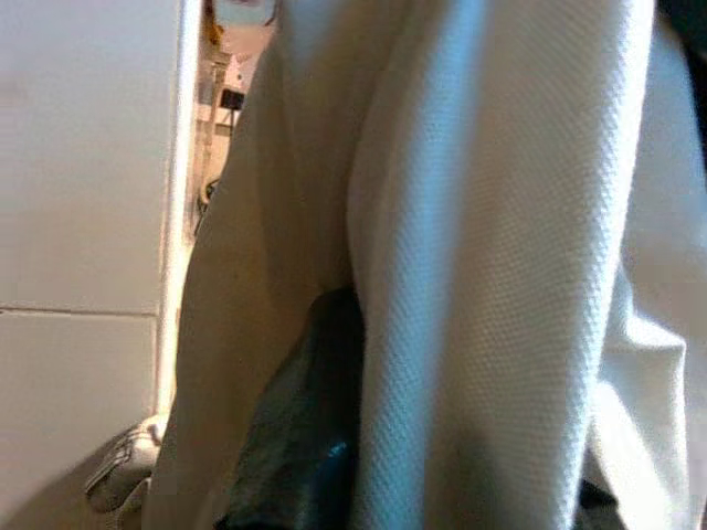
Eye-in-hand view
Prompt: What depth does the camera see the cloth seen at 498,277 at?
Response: 5.7 cm

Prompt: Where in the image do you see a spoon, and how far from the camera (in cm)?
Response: No spoon in view

